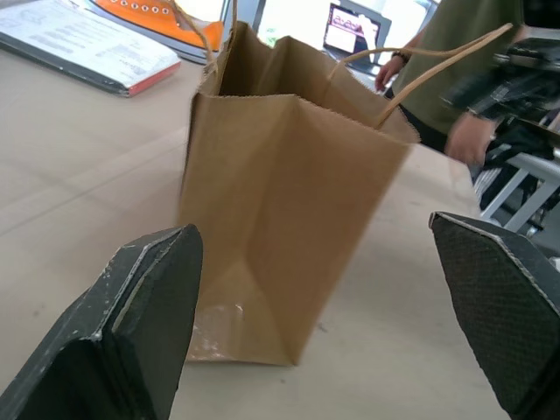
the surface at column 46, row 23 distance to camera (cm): 45.5
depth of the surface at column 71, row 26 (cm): 47.3
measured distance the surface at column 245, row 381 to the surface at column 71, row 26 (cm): 52.4
